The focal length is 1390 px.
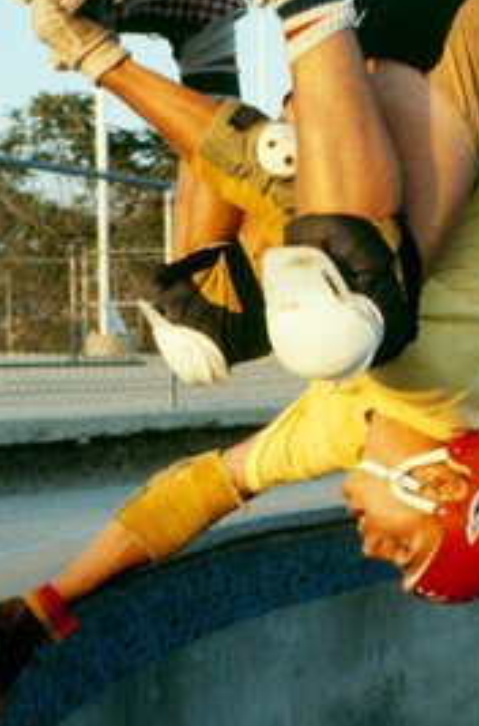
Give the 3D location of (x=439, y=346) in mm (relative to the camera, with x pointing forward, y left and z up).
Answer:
(2888, -415, 33)

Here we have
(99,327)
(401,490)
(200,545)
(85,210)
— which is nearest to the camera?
(401,490)

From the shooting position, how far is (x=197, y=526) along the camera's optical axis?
3366 mm

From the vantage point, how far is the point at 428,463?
301cm

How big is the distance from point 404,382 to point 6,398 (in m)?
7.18

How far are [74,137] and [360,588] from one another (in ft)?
106

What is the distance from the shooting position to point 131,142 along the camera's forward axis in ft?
117

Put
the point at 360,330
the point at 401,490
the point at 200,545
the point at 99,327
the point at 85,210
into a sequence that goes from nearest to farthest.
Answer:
the point at 360,330, the point at 401,490, the point at 200,545, the point at 85,210, the point at 99,327

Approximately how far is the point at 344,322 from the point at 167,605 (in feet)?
5.52

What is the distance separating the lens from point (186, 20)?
10.4ft

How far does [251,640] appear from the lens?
14.2 ft

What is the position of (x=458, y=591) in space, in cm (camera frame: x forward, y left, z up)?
(312, -50, -52)

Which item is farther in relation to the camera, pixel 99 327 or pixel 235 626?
pixel 99 327

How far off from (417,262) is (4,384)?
27.6 ft

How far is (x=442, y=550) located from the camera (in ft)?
9.86

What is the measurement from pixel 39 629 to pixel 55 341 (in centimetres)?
899

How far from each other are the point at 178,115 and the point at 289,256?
49 centimetres

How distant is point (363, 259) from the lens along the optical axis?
2.39 m

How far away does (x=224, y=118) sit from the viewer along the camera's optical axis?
8.98 ft

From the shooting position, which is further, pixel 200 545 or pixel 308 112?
pixel 200 545

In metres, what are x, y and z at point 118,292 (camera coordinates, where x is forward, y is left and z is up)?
(10.78, 0.94, 0.55)

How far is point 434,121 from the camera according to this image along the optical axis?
2641 mm
